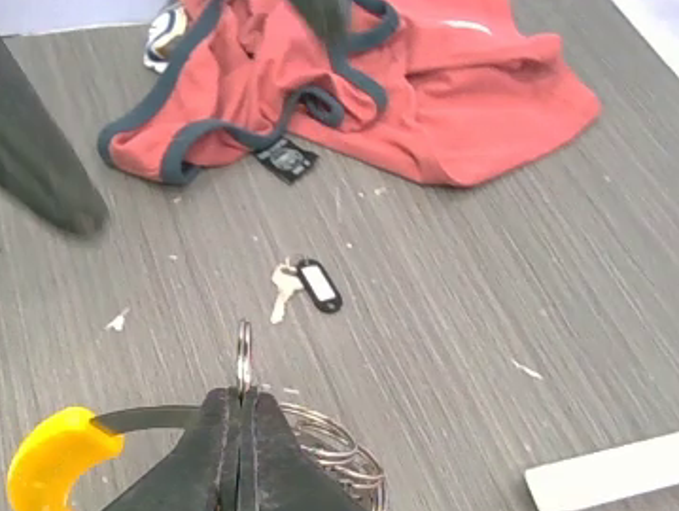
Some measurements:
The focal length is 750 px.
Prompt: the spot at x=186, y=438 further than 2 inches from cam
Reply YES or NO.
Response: YES.

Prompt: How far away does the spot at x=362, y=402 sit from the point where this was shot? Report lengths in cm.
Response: The camera is 49.9 centimetres from the spot at x=362, y=402.

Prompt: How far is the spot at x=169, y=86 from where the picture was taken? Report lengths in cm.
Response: It's roughly 61.3 centimetres from the lens.

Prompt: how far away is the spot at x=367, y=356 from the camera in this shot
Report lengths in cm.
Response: Maybe 52.3 centimetres.

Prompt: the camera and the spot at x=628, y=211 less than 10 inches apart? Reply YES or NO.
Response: NO.

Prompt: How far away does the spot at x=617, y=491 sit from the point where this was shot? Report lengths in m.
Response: Close to 0.475 metres.

